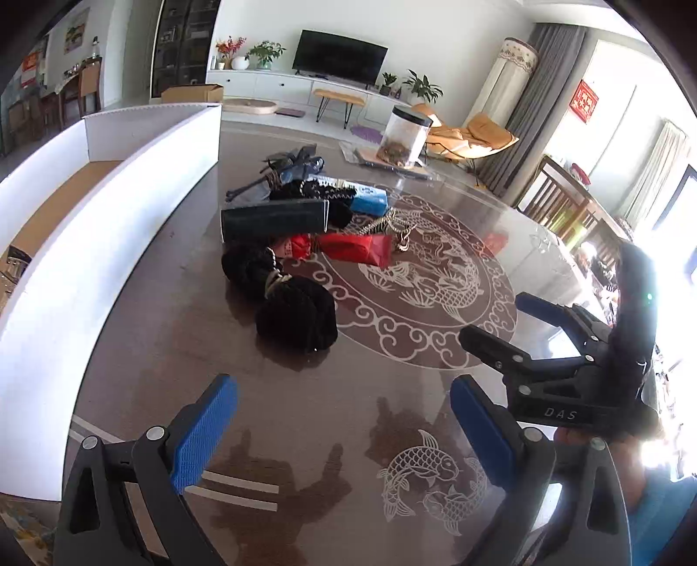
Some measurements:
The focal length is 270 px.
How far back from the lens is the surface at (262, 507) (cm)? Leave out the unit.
13.9
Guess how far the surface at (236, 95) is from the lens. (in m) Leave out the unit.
2.099
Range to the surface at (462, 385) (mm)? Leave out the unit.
103
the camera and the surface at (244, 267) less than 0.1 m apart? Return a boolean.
false
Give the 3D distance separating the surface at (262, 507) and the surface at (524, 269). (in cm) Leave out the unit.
52.5
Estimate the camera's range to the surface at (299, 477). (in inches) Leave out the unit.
6.2
